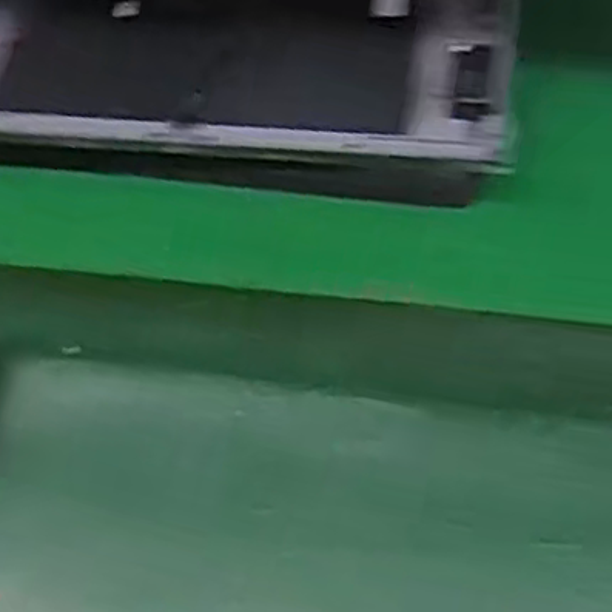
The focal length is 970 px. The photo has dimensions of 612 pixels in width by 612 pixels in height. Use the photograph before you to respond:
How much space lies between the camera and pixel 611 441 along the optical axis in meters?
0.34

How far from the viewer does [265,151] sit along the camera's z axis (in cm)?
39.7

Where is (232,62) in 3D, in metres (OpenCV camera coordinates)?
(-0.033, -0.106, 0.428)

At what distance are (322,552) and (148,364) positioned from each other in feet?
0.32

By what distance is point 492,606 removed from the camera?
1.080 ft

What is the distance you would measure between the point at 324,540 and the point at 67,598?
92 mm

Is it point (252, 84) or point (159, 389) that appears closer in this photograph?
point (159, 389)

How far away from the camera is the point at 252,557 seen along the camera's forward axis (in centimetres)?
33.3

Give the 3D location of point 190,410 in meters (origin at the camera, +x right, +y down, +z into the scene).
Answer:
(-0.043, 0.039, 0.353)

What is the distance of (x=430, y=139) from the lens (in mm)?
391

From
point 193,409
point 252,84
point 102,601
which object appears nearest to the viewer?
point 102,601

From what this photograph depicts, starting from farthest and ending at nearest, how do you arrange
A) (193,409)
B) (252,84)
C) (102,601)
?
(252,84) → (193,409) → (102,601)

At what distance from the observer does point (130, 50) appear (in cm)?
43.3

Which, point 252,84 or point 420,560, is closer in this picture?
point 420,560

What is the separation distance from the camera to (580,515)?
1.096 ft

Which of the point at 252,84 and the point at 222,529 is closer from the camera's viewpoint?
the point at 222,529

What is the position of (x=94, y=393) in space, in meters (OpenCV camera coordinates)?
(-0.079, 0.033, 0.357)

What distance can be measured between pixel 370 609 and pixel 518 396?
93 millimetres

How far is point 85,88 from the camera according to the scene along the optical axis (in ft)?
1.38

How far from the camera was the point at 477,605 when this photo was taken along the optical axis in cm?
33.0

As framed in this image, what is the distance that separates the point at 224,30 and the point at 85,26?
2.49 inches

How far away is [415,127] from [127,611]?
217mm

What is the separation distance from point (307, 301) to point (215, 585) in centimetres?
11.4
